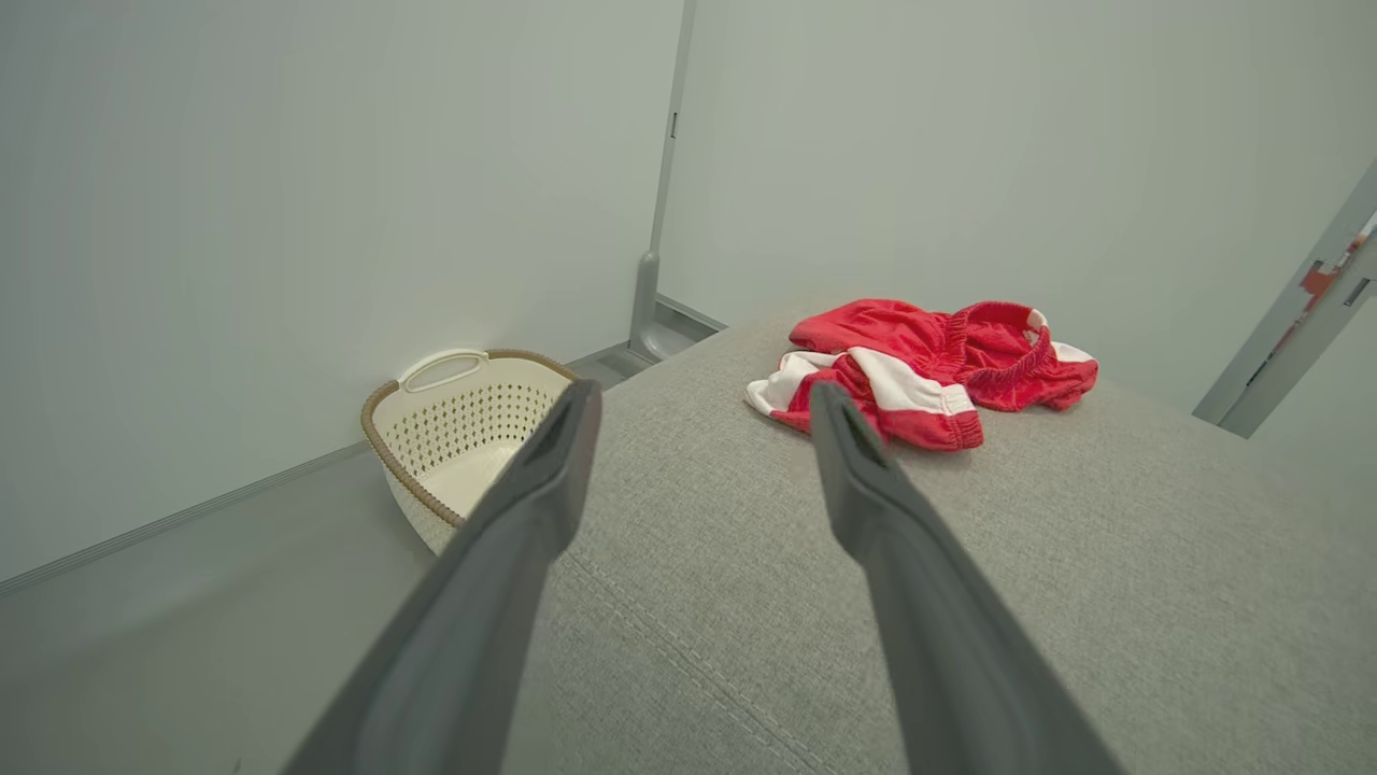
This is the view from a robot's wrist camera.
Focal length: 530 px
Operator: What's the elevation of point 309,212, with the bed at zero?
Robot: 24mm
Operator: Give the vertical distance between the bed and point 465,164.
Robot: 49mm
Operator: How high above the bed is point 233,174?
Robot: 65mm
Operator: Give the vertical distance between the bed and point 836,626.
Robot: 0mm
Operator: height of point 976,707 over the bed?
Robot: 151mm
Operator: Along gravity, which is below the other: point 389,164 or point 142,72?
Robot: point 389,164
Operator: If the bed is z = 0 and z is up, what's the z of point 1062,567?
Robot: 0mm
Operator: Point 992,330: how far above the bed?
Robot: 38mm
